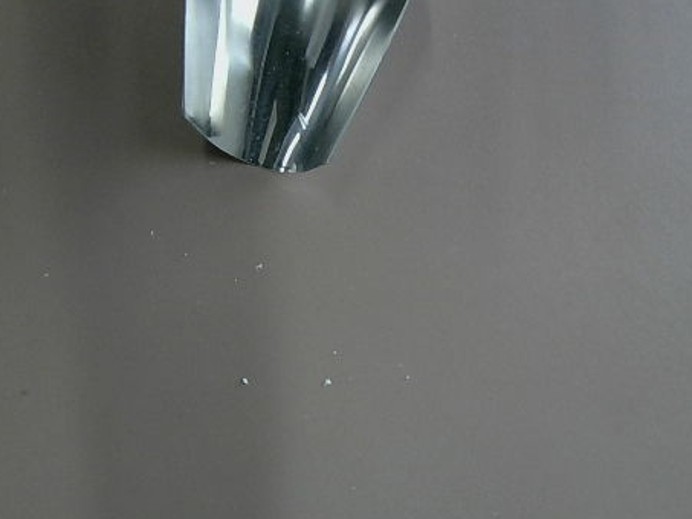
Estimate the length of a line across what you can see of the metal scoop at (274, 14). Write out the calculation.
True size ≈ 8.9 cm
Opposite edges: (187, 11), (398, 19)
Apparent size = √((398 − 187)² + (19 − 11)²) = 211 px
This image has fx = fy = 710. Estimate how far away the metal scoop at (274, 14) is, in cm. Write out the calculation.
Distance from the camera = focal length × true size / apparent size = 710 × 8.9 / 211 = 29.9 cm
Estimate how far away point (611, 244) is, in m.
0.335
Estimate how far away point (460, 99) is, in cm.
33.2
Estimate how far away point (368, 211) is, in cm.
33.4
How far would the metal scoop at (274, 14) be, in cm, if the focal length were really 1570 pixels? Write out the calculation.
Distance from the camera = focal length × true size / apparent size = 1570 × 8.9 / 211 = 66.2 cm
